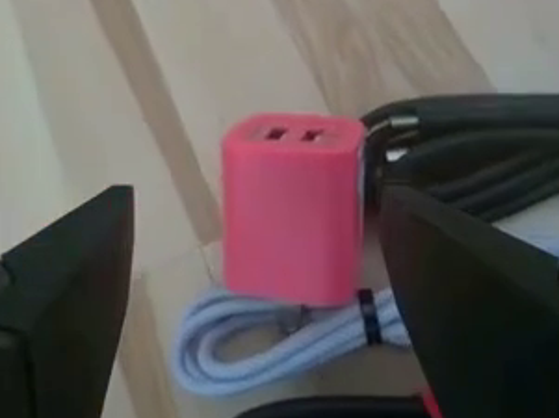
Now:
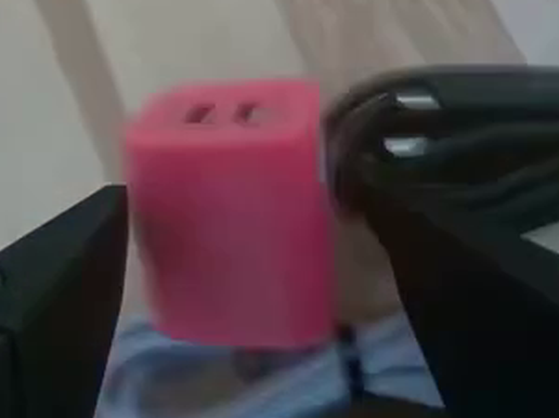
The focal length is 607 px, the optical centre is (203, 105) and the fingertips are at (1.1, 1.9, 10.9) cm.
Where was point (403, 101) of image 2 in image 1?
[397, 123]
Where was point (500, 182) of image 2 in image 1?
[472, 177]
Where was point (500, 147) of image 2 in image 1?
[468, 151]
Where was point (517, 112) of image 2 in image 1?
[478, 123]
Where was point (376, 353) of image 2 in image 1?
[386, 309]
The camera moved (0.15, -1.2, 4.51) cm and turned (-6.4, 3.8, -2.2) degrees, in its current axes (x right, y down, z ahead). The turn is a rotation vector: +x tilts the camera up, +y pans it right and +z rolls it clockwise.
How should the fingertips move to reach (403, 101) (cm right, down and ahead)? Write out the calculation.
In image 1: (397, 123)
Lens distortion: small
Without the rotation = (397, 123) rotated by (6.4, -3.8, 2.2) degrees = (354, 62)
Disparity in x = 354 − 403 = -49 px
Pixels from centre = 354 − 203 = 151 px
Depth = (focal length × move right − pixels from centre × move ahead) / disparity = (607 × 0.15 − 151 × 4.51) / (-49) = (91.05 − 681.01) / (-49) = -589.96 / (-49) = 12.0 cm
Right of the camera = (x − centre x) × depth / focal length = (403 − 203) × 12.0 / 607 = 4.0 cm
Down from the camera = (y − centre y) × depth / focal length = (101 − 105) × 12.0 / 607 = -0.1 cm
Offset = (right, down, depth) − fingertips = (4.0, -0.1, 12.0) − (1.1, 1.9, 10.9) = (2.9, -2.0, 1.1) cm
Is that point where the fingertips would close? no
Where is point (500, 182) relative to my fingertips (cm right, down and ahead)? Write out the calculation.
In image 1: (472, 177)
Lens distortion: small
Without the rotation = (472, 177) rotated by (6.4, -3.8, 2.2) degrees = (422, 117)
Disparity in x = 422 − 500 = -78 px
Pixels from centre = 422 − 203 = 219 px
Depth = (focal length × move right − pixels from centre × move ahead) / disparity = (607 × 0.15 − 219 × 4.51) / (-78) = (91.05 − 987.69) / (-78) = -896.64 / (-78) = 11.5 cm
Right of the camera = (x − centre x) × depth / focal length = (500 − 203) × 11.5 / 607 = 5.6 cm
Down from the camera = (y − centre y) × depth / focal length = (182 − 105) × 11.5 / 607 = 1.5 cm
Offset = (right, down, depth) − fingertips = (5.6, 1.5, 11.5) − (1.1, 1.9, 10.9) = (4.5, -0.4, 0.6) cm
Is that point where the fingertips would close? maybe
